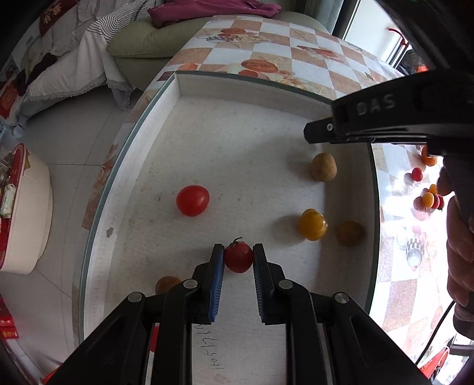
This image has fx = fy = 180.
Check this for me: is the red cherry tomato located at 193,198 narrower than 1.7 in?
yes

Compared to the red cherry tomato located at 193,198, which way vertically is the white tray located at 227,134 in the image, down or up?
up

